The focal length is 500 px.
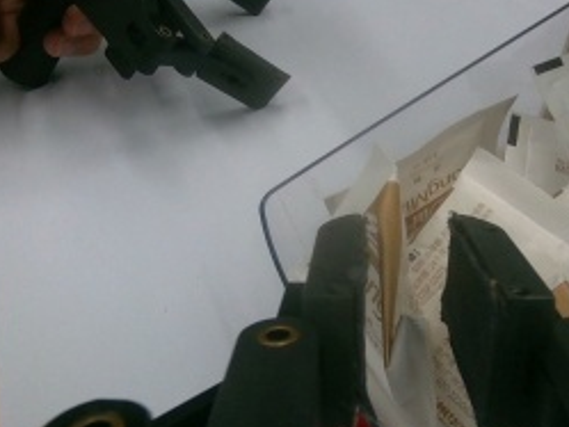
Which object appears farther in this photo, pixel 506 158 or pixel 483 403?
pixel 506 158

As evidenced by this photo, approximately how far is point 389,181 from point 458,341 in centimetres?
3.2

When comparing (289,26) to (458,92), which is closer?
(458,92)

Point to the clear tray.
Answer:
[270,215]

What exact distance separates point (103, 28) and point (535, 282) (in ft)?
0.686

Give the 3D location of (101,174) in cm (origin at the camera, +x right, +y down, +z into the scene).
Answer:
(-8.0, -1.7, 23.6)

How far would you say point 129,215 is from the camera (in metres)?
0.219

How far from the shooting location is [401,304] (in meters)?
0.084

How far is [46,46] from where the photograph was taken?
0.260 meters

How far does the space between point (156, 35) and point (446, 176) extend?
13.7 cm

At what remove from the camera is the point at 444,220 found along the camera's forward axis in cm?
12.9

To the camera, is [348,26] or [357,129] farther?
[348,26]

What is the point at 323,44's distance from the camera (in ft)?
0.933

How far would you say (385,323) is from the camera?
87 mm

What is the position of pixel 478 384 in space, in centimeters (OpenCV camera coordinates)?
(3.0, 2.7, 7.4)

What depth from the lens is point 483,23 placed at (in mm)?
283

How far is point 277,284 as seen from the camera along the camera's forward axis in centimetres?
18.7

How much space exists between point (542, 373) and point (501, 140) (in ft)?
0.321
